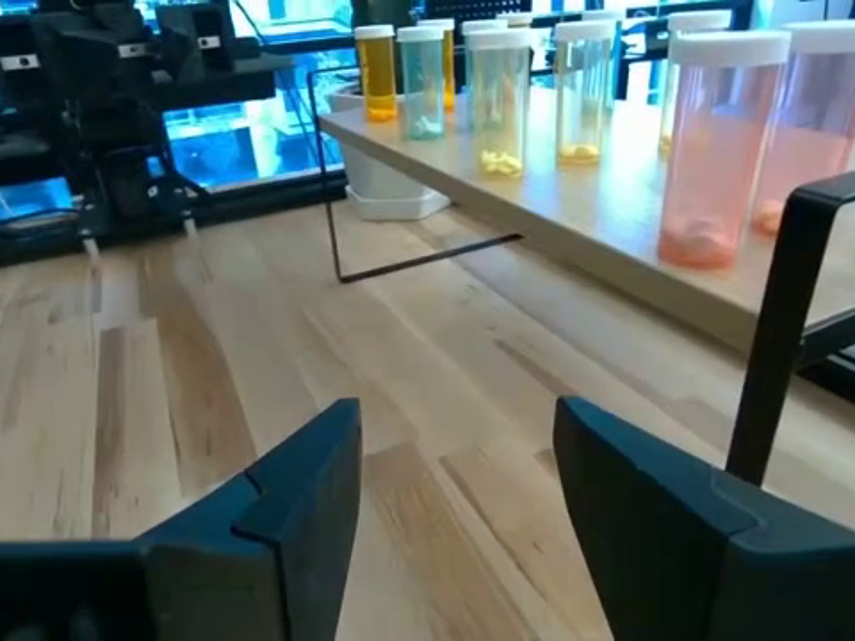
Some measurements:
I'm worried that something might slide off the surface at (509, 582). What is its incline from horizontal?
0 deg
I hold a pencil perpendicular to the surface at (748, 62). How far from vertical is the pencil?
86 deg
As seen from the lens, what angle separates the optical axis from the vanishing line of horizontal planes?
29 deg
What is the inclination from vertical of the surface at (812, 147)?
3 deg
